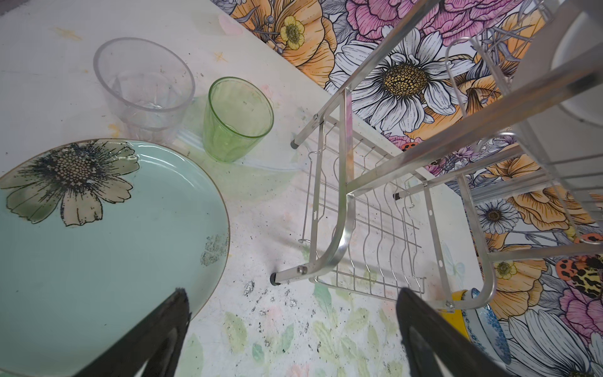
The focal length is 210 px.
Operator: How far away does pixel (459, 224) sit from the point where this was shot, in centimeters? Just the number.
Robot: 70.1
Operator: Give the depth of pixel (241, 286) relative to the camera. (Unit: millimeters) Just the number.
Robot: 272
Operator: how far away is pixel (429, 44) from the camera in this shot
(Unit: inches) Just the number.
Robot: 17.8
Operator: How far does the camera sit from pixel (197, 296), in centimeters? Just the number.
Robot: 22.5
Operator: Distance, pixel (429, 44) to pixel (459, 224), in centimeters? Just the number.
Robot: 54.5
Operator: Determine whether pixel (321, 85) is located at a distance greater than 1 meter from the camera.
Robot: Nope.
